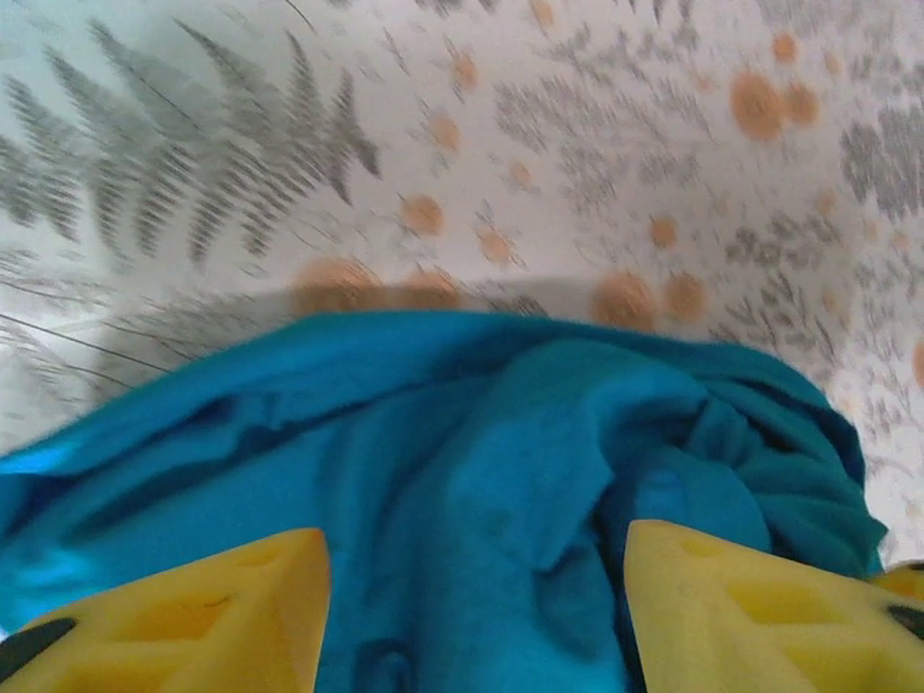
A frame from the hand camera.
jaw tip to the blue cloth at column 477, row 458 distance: 9.8 centimetres.
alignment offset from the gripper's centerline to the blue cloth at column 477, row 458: Right: 0.1 centimetres, down: 4.6 centimetres.
